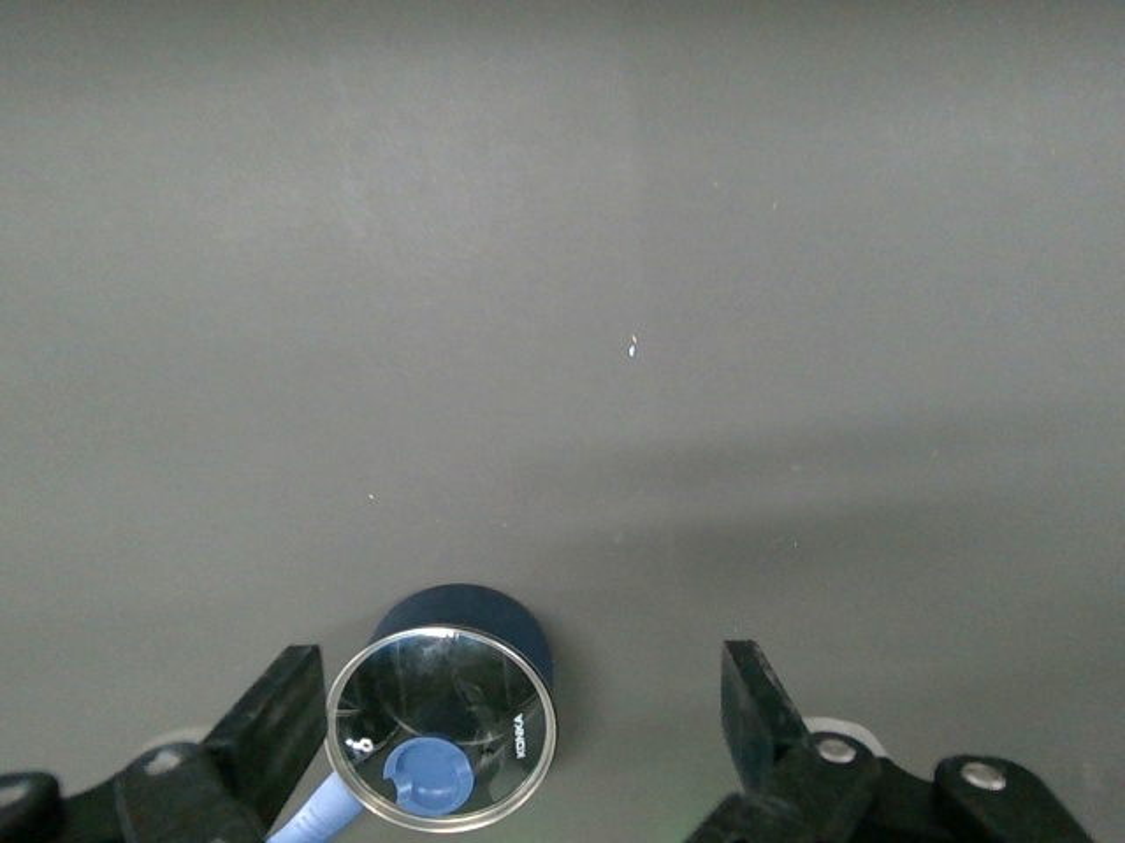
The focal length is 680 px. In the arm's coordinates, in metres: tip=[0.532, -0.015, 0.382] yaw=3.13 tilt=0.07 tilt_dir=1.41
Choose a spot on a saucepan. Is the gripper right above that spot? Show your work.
Saucepan: pixel (461, 710)
Spot straight below the gripper: (560, 430)
Gap right in the picture ≈ -0.078 m
Gap up in the picture ≈ -0.203 m
Picture right, in the arm's axes = (cos(yaw), sin(yaw)) = (cos(3.13), sin(3.13)) = (-1.000, 0.012)
Picture up, in the arm's axes = (-sin(yaw), cos(yaw)) = (-0.012, -1.000)
Move = gap right × picture right + gap up × picture up = -0.078 × (-1.000, 0.012) + (-0.203) × (-0.012, -1.000) = (0.080, 0.202) m
New position = tip + move = (0.532, -0.015) + (0.080, 0.202) = (0.612, 0.187) m
Distance to move = √(0.080² + 0.202²) = 0.217 m
Lined up (within 0.02 m)? 0.217 ≥ 0.02, so no
